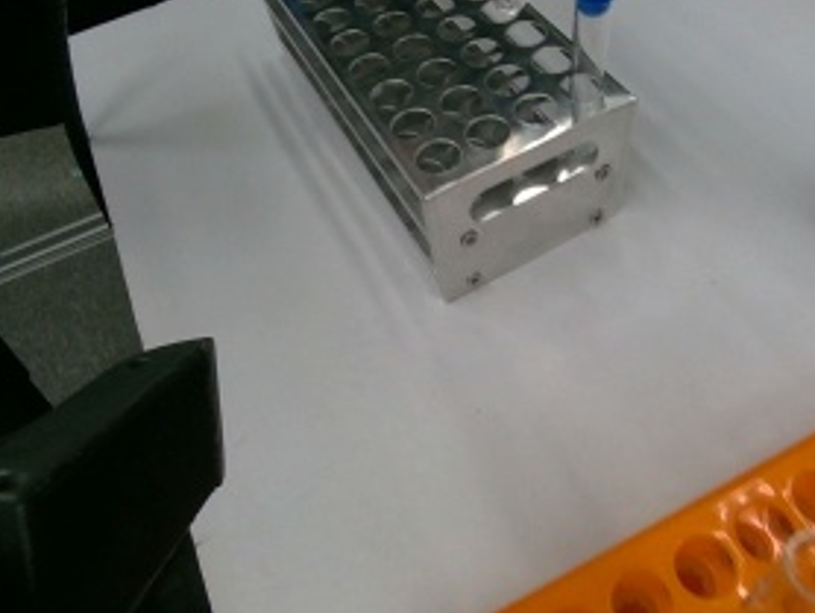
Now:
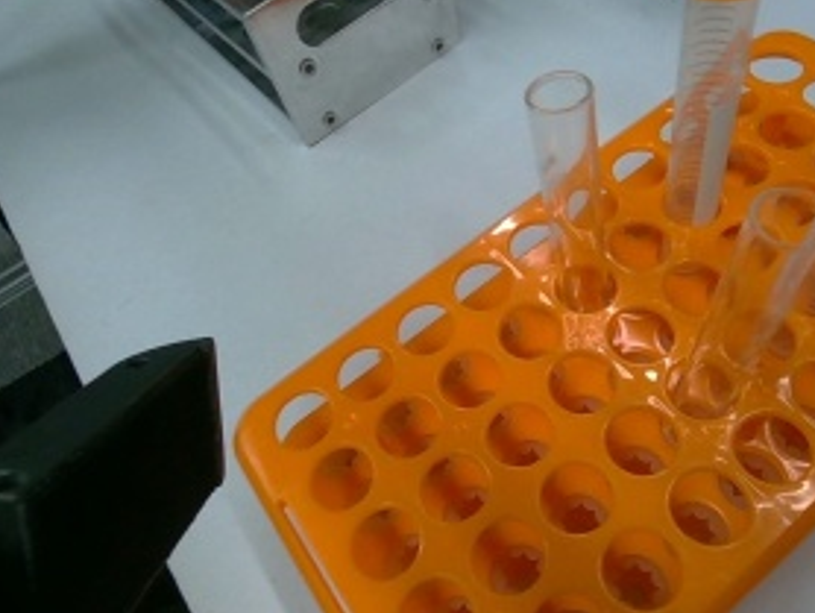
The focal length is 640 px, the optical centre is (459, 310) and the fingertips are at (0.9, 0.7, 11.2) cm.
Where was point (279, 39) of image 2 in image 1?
[450, 216]
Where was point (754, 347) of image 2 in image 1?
out of view
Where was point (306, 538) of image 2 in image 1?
out of view
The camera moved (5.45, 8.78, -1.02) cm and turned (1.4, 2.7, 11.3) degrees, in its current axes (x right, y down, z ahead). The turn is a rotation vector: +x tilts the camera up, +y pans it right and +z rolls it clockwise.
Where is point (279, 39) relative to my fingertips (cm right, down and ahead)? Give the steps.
In image 1: (450, 216)
Lens distortion: small
Corrected for the turn = (450, 216) rotated by (-1.4, -2.7, -11.3) degrees = (403, 238)
Parallax in y = 238 - 39 = 199 px
Pixels from centre = 238 - 310 = -72 px
Depth = (focal length * move down - pixels from centre * move ahead) / parallax = (640 * 8.78 - (-72) * (-1.02)) / 199 = (5619.2 - 73.44) / 199 = 5545.76 / 199 = 27.9 cm
Right of the camera = (x - centre x) * depth / focal length = (279 - 459) * 27.9 / 640 = -7.8 cm
Down from the camera = (y - centre y) * depth / focal length = (39 - 310) * 27.9 / 640 = -11.8 cm
Offset = (right, down, depth) - fingertips = (-7.8, -11.8, 27.9) - (0.9, 0.7, 11.2) = (-8.7, -12.5, 16.7) cm
Would the fingertips close on that exact spot? no
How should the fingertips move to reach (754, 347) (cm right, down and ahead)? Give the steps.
In image 1: out of view, so can't triangulate
Depth ~ 14.2 cm
Right of the camera = (x - centre x) * depth / focal length = (754 - 459) * 14.2 / 640 = 6.5 cm
Down from the camera = (y - centre y) * depth / focal length = (347 - 310) * 14.2 / 640 = 0.8 cm
Offset = (right, down, depth) - fingertips = (6.5, 0.8, 14.2) - (0.9, 0.7, 11.2) = (5.6, 0.1, 3.0) cm
Would the fingertips close on that exact spot? no
